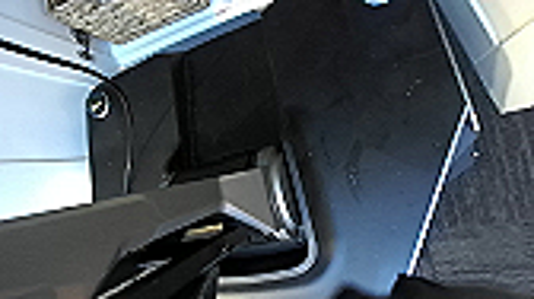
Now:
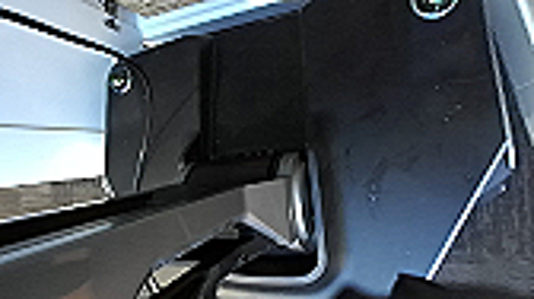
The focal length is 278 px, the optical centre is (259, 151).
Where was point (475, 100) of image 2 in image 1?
[431, 72]
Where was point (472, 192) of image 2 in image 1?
[443, 159]
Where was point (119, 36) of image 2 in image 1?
[95, 66]
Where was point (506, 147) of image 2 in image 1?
[468, 112]
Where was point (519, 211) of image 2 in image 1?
[503, 181]
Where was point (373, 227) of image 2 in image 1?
[357, 208]
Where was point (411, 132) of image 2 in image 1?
[378, 111]
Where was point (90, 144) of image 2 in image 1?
[76, 173]
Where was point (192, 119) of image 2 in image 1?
[171, 132]
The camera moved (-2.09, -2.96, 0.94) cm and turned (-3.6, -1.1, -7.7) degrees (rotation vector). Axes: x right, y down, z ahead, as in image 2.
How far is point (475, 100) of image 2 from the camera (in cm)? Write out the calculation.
Same point in image 1: (431, 72)
Lens distortion: small
Without the rotation = (431, 72) rotated by (3.6, 1.1, 7.7) degrees = (452, 77)
Shift in x = 452 − 475 = -23 px
Pixels from centre = 452 − 259 = 193 px
Depth = (focal length × move right − pixels from centre × move ahead) / shift = (278 × (-2.09) − 193 × 0.94) / (-23) = (-581.02 − 181.42) / (-23) = -762.44 / (-23) = 33.1 cm
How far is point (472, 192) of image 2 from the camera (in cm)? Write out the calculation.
Same point in image 1: (443, 159)
Lens distortion: small
Without the rotation = (443, 159) rotated by (3.6, 1.1, 7.7) degrees = (449, 167)
Shift in y = 167 − 192 = -25 px
Pixels from centre = 167 − 151 = 16 px
Depth = (focal length × move down − pixels from centre × move ahead) / shift = (278 × (-2.96) − 16 × 0.94) / (-25) = (-822.88 − 15.04) / (-25) = -837.92 / (-25) = 33.5 cm
